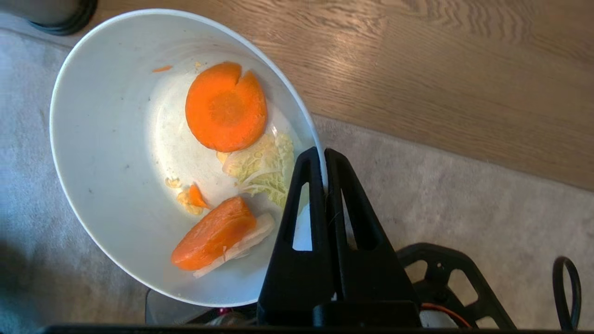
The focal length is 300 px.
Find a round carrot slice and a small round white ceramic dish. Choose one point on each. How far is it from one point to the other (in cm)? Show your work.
Round carrot slice: pixel (225, 101), depth ≈ 14.0 cm
Small round white ceramic dish: pixel (124, 144), depth ≈ 14.9 cm
Gap in the image plane ≈ 5.7 cm
Depth gap = 14.9 − 14.0 = 0.9 cm
Total distance = √(gap in the image plane² + depth gap²) = √(5.7² + 0.9²) = 5.8 cm
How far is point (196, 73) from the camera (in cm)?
14.6
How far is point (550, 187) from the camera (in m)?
0.744
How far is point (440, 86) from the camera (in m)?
0.714
